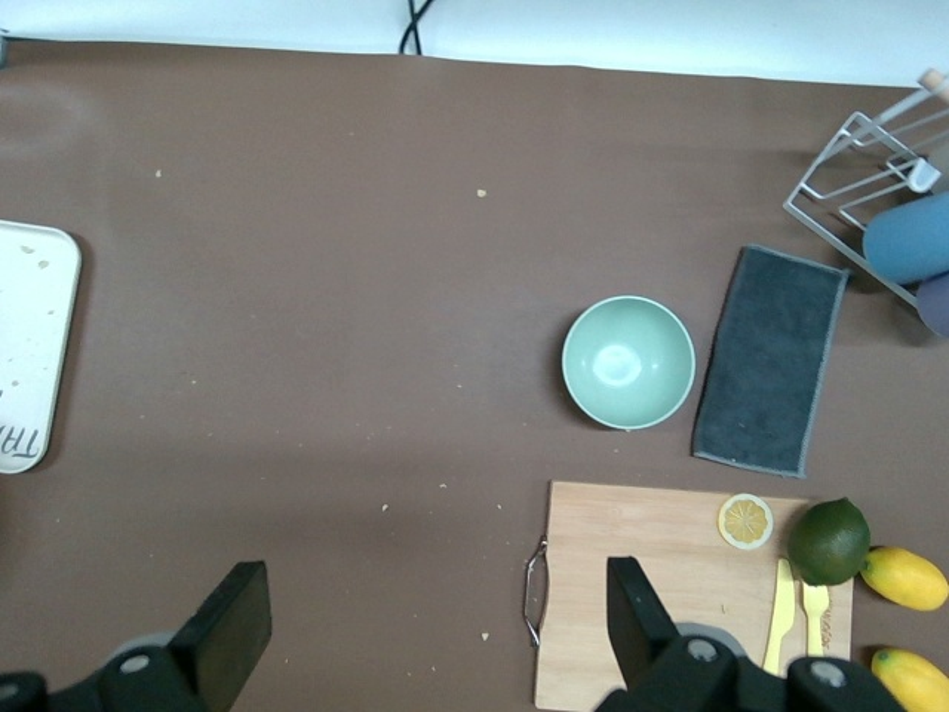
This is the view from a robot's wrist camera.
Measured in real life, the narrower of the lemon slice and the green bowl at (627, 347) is the lemon slice.
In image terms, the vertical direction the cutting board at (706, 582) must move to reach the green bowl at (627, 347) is up.
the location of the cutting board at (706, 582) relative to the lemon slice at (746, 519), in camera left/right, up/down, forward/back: 4.3 cm to the left, 6.5 cm down and 0.3 cm back
